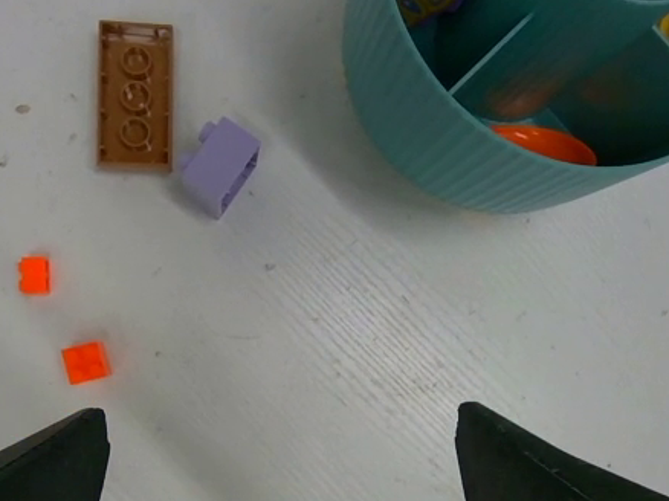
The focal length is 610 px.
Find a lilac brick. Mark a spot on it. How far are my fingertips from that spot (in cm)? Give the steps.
Where the fingertips would meet: pixel (281, 418), depth ~ 14.9 cm
Lilac brick: pixel (223, 164), depth ~ 24.8 cm
Forward = object depth - fingertip depth = 24.8 - 14.9 = 9.9 cm
Right of the fingertips ~ -2.7 cm
Down from the fingertips ~ -9.2 cm
Straight-line distance = sqrt(forward**2 + right**2 + down**2) = sqrt(9.9**2 + (-2.7)**2 + (-9.2)**2) = 13.8 cm
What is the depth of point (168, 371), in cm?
27.2
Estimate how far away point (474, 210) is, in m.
0.294
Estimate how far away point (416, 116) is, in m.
0.216
